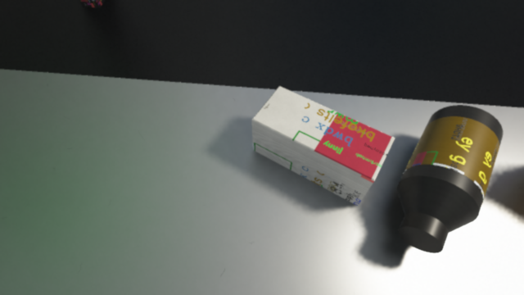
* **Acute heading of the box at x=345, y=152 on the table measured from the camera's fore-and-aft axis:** 58°
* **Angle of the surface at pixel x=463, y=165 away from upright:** 87°
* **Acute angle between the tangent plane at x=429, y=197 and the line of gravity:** 48°
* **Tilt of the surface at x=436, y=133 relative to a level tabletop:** 49°
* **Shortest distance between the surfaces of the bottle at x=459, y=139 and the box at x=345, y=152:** 19 mm
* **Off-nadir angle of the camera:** 33°
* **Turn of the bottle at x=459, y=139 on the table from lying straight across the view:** 56°
